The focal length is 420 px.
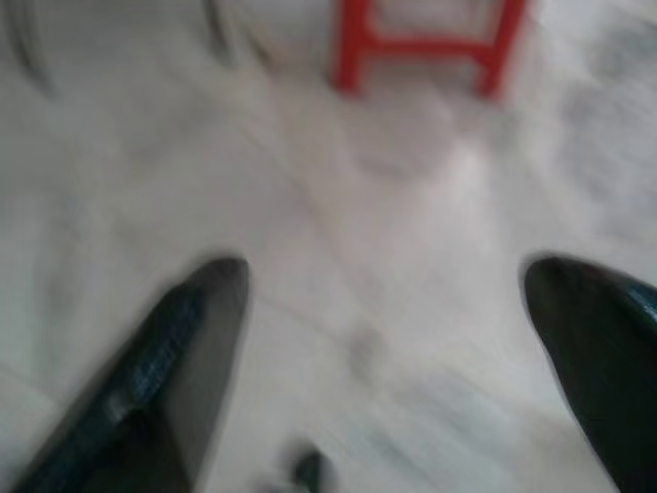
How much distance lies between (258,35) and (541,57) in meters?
0.62

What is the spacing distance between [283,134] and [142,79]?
33.6cm

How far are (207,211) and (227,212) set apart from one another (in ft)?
0.13

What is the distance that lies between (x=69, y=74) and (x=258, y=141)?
17.69 inches

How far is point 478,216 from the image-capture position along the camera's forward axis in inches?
32.30

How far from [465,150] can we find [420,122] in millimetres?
110

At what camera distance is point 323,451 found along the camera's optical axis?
2.235 feet

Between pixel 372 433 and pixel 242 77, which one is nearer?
pixel 372 433

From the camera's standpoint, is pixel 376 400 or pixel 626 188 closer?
pixel 376 400

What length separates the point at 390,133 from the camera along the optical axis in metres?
0.87

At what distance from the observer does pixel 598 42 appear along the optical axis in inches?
35.43

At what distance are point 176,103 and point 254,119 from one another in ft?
0.57

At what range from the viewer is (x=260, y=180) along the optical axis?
854mm

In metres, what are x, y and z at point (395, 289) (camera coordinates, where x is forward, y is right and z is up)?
(0.788, 0.130, -0.089)

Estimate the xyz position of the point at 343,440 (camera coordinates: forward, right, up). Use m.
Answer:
(0.684, 0.028, -0.325)

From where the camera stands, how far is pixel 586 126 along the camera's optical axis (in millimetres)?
867

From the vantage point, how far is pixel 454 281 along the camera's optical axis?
791 millimetres

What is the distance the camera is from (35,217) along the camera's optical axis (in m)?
0.86

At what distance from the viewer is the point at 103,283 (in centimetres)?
82.9

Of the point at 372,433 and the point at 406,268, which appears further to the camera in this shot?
the point at 406,268

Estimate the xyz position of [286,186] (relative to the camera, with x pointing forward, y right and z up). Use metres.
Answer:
(0.851, -0.081, 0.113)
